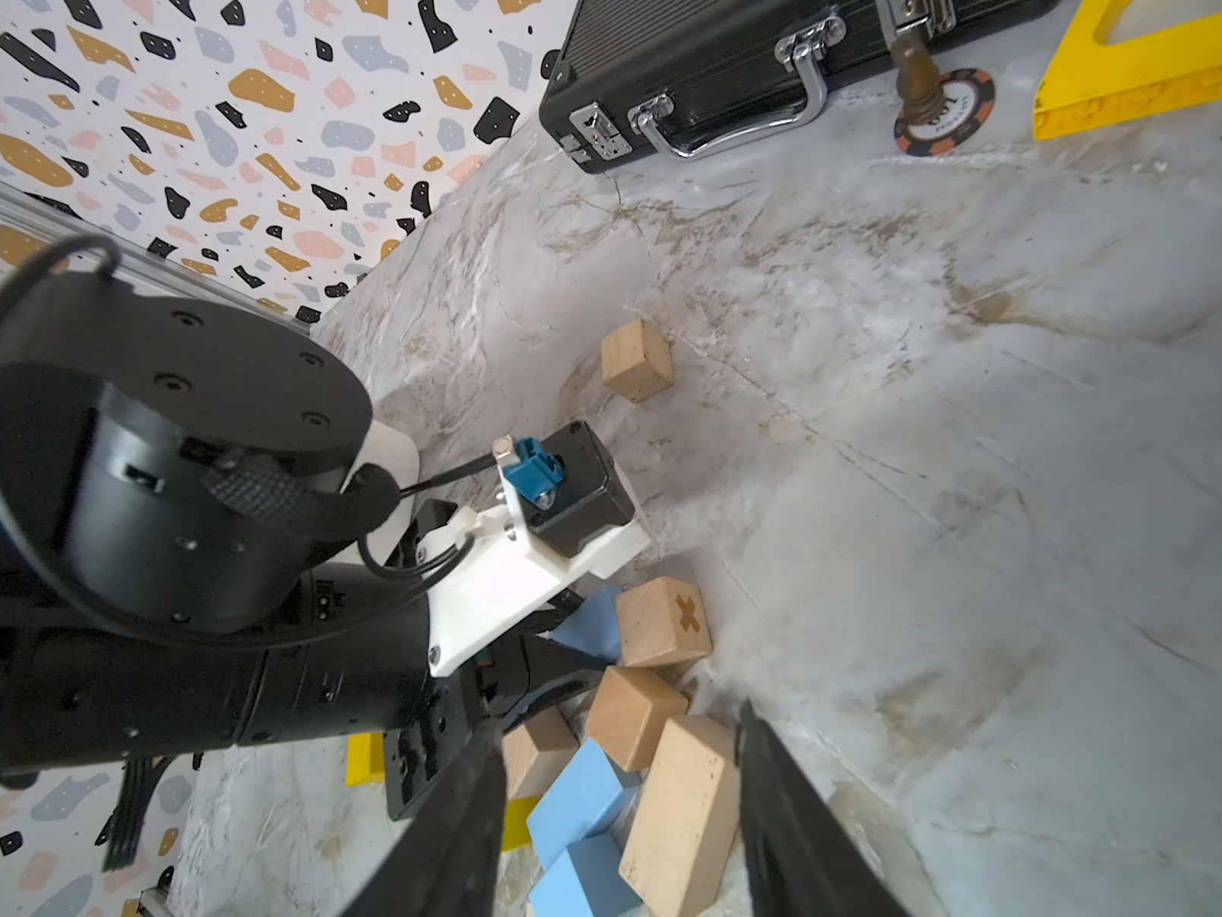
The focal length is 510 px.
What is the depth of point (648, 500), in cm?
28.5
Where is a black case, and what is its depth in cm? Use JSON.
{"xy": [692, 49], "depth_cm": 28.2}
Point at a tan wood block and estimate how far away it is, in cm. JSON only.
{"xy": [636, 701], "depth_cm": 21.9}
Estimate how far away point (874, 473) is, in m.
0.213
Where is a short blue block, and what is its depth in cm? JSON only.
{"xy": [590, 791], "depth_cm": 23.8}
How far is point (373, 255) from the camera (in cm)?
75.0
